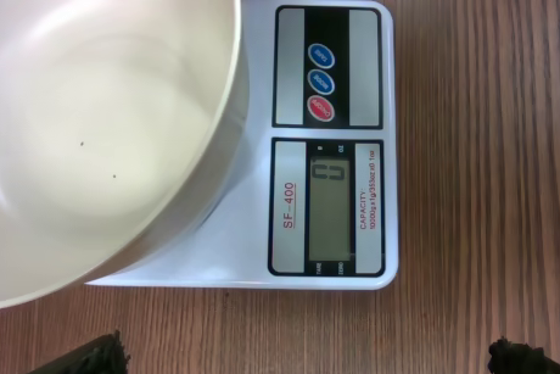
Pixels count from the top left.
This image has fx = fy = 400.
Estimate the camera's range to the scale.
Answer:
It's roughly 0.191 m from the lens.
Before I pick it up, is the display wider than 0.044 m?
Answer:
No
What's the biggest dimension of the display?
Answer:
Roughly 0.051 m at its longest.
